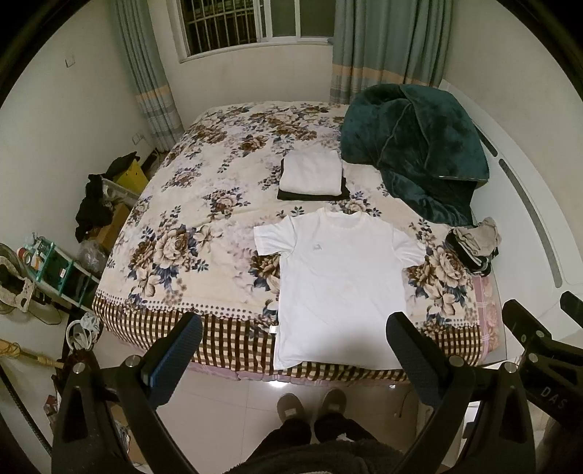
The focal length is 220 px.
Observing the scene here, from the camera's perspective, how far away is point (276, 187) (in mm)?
979

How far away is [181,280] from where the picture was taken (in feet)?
2.45

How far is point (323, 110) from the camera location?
1398 mm

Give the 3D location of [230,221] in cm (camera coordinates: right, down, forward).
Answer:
(-26.0, -10.9, 88.2)

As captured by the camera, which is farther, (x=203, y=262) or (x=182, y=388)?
(x=182, y=388)

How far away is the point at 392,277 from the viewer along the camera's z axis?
74.1 centimetres

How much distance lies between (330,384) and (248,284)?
449mm

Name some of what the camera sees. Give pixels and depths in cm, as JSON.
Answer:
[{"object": "dark green blanket", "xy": [415, 145], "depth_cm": 92.8}, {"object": "floral bed", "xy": [190, 226], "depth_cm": 87.6}, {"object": "white T-shirt", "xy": [338, 284], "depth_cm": 73.4}]

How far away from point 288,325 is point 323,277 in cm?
20.0

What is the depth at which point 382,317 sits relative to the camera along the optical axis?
67.0cm

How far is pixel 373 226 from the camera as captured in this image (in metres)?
0.86

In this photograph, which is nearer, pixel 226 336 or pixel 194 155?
pixel 226 336

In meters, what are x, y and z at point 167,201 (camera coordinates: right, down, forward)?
(-0.632, -0.231, 0.970)

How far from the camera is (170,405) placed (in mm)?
888

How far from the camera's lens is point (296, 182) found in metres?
0.90

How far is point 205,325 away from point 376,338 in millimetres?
558

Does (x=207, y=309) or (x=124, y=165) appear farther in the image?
(x=124, y=165)

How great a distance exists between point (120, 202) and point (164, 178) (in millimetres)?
750
